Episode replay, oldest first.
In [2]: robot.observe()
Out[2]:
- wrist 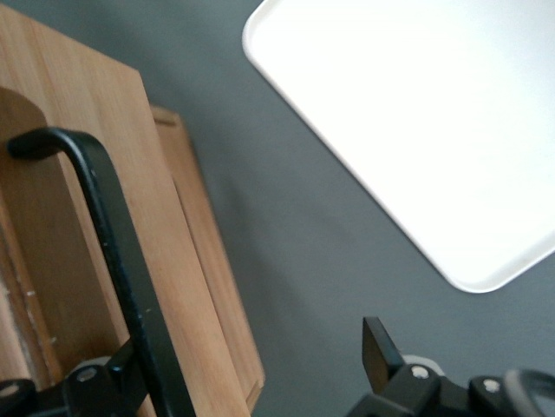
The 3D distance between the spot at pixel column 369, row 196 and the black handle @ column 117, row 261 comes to 292 mm.
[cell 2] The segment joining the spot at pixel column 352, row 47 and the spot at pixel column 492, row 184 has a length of 198 mm.
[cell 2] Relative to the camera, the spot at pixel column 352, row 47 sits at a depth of 342 mm.
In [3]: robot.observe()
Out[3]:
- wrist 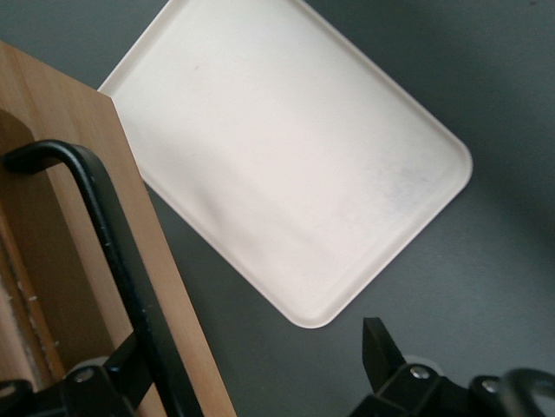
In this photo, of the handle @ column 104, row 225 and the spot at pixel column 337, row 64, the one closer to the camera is the handle @ column 104, row 225.
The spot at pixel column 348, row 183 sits 371 mm from the camera.
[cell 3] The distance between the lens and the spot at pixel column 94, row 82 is 395 mm.
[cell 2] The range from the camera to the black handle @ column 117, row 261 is 108 mm.
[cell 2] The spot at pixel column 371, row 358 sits 121 mm from the camera.
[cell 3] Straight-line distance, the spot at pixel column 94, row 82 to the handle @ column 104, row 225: 364 mm.
